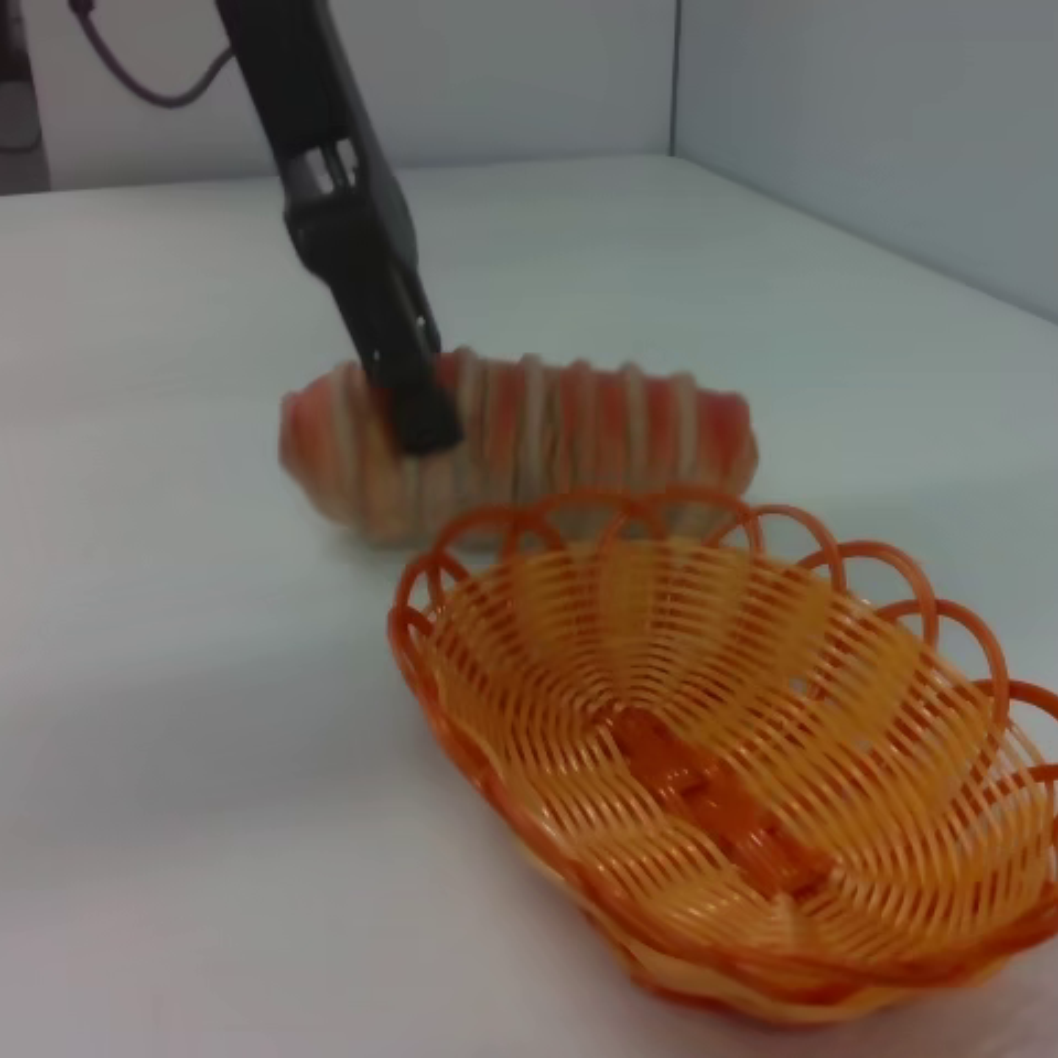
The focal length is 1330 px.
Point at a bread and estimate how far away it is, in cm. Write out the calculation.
Location: (587, 430)
Endpoints: (286, 466), (747, 412)
Apparent size = √((747 − 286)² + (466 − 412)²) = 464 px
True size ≈ 13.7 cm
Depth = focal length × true size / apparent size = 1330 × 13.7 / 464 = 39.3 cm
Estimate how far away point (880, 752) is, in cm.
30.2
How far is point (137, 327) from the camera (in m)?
0.58
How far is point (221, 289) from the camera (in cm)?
63.1
